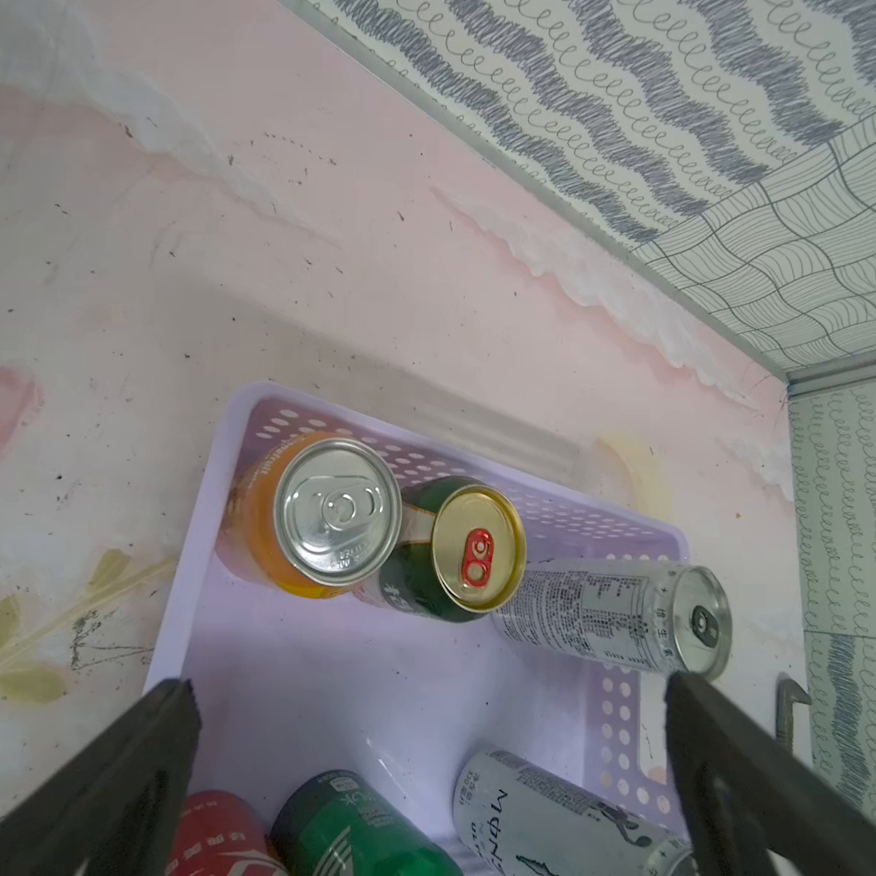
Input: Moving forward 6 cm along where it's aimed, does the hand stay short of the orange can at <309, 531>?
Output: yes
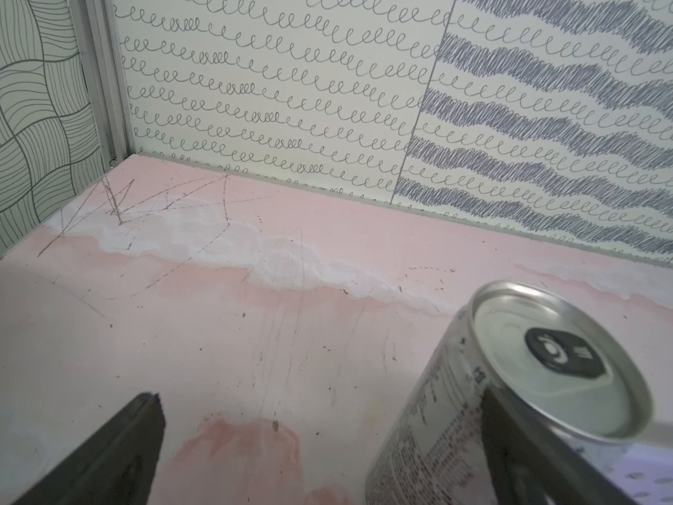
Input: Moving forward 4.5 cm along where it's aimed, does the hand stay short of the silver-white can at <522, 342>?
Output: no
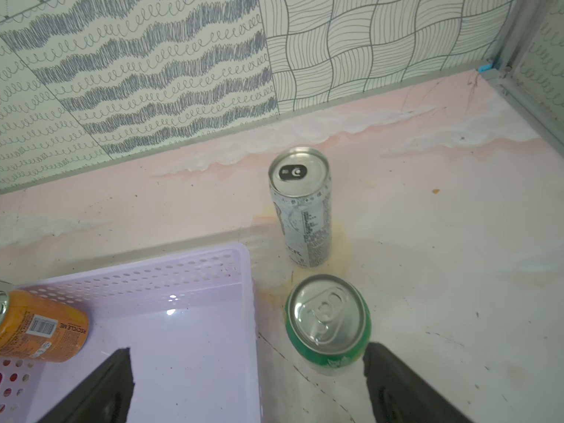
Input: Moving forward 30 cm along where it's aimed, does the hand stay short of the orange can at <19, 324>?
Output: no
